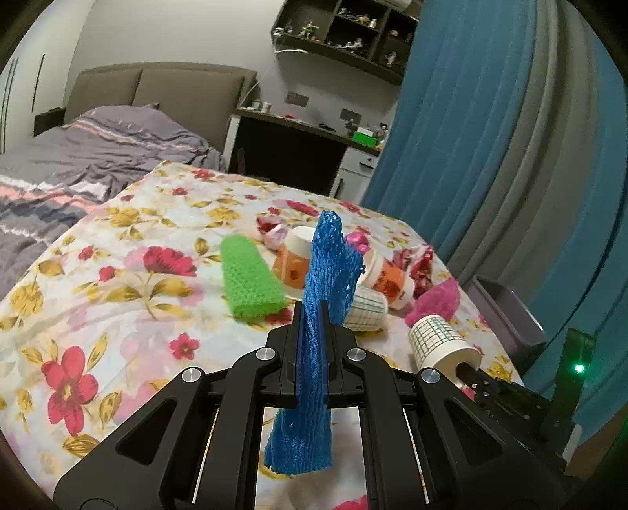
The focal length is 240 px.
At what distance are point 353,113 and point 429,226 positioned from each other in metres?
1.35

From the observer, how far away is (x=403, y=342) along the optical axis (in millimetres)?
289

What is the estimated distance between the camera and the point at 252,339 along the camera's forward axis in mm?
228

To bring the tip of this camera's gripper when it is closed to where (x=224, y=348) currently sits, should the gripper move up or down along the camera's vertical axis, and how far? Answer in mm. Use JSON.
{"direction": "down", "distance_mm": 61}

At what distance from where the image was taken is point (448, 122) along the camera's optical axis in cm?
79.2

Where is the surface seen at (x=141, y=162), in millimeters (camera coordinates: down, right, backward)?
(-387, -747, -805)

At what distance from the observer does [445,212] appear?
78.1 centimetres

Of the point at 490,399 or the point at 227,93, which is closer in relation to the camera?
the point at 490,399

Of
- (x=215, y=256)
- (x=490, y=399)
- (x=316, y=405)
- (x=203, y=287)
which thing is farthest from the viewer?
(x=215, y=256)

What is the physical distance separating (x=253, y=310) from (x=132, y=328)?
133mm

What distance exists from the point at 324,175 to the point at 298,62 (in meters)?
0.99

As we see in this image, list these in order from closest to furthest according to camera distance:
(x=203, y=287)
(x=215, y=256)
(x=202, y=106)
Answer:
(x=203, y=287) → (x=215, y=256) → (x=202, y=106)

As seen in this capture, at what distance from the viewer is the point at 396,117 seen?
4.019ft

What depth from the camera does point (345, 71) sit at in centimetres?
151.2

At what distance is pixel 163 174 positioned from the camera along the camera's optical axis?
48.8cm

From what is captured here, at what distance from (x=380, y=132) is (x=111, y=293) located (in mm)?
1806

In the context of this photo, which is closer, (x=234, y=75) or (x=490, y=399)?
(x=490, y=399)

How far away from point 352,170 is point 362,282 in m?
1.25

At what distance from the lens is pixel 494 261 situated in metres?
0.57

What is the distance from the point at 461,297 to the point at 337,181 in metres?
1.16

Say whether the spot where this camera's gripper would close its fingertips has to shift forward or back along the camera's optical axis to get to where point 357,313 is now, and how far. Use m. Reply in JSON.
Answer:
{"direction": "forward", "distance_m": 0.115}

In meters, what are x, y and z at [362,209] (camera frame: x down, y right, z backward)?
(-0.125, 0.157, -0.715)

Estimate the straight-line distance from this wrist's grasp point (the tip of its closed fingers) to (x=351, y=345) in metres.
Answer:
0.05

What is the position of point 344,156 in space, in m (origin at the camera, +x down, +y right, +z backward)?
(-0.575, 0.204, -1.382)

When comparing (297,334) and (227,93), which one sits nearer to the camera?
(297,334)

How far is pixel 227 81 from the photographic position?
127.7cm

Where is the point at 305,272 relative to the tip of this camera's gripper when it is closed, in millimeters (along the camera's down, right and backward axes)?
(-8, -7, -152)
